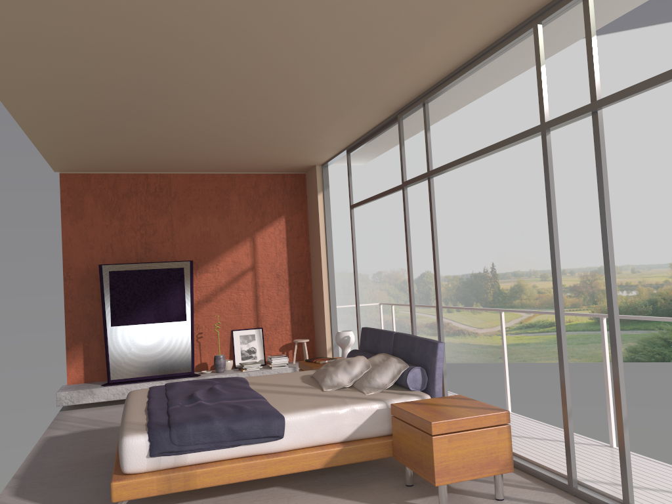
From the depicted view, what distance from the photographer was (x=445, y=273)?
2470cm

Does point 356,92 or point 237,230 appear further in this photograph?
point 237,230

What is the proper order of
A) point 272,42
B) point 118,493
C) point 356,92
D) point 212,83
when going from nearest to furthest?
point 118,493
point 272,42
point 212,83
point 356,92

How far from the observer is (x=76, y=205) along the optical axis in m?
8.00

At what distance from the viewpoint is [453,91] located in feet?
17.9

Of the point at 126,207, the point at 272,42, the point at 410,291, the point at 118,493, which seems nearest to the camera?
the point at 118,493

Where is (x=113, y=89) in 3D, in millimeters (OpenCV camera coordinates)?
(-1854, -1352, 4843)

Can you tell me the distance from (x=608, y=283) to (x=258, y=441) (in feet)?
7.99

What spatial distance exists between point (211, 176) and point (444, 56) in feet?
16.0

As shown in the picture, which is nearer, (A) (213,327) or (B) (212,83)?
(B) (212,83)

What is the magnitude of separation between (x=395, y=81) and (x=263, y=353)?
4.89m

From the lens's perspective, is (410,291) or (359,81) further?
(410,291)

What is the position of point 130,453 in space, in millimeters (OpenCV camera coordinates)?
(-1303, 1274, 3687)

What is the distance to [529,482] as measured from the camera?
402 cm

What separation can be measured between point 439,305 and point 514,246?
19364 mm

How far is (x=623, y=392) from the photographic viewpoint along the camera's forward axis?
11.1 feet

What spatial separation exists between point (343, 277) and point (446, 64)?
71.6ft

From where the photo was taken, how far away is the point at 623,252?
22.3 m

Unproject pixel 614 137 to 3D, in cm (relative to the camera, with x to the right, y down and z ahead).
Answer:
(1075, -442, 2245)

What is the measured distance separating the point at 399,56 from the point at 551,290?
20.6 metres

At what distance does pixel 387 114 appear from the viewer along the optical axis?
608cm

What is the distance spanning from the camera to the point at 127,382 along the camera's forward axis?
7.65 m

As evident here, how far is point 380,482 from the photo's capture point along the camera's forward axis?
13.7 ft
